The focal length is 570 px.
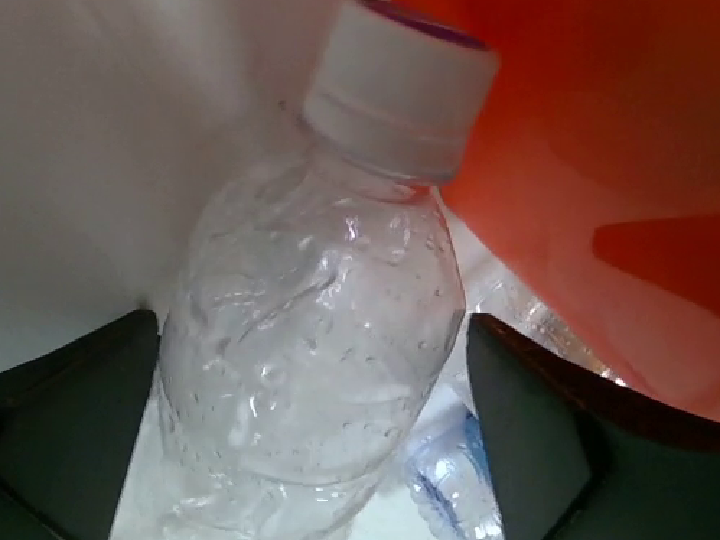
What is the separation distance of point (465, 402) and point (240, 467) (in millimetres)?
179

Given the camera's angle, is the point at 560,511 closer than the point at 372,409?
Yes

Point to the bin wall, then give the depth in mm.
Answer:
(600, 83), 87 mm

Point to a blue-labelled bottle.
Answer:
[456, 494]

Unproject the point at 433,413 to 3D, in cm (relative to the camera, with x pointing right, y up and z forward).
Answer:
(3.8, -7.4, 29.6)

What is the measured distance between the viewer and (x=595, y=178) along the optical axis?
0.105m

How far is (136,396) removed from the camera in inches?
5.21

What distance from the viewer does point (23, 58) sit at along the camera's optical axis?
0.314 feet

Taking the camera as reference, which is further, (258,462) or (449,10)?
(258,462)

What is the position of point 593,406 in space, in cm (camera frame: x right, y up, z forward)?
(3.5, -2.0, 8.6)

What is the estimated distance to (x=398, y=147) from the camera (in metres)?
0.110

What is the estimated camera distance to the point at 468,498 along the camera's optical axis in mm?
292

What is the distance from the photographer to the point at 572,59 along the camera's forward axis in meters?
0.089

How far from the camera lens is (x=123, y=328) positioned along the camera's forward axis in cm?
12.7

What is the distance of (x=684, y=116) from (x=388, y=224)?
0.061 meters

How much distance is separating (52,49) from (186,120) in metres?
0.030

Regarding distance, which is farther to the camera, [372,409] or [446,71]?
[372,409]

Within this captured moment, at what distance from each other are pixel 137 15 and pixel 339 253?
61 mm

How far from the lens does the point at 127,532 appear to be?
0.204 meters
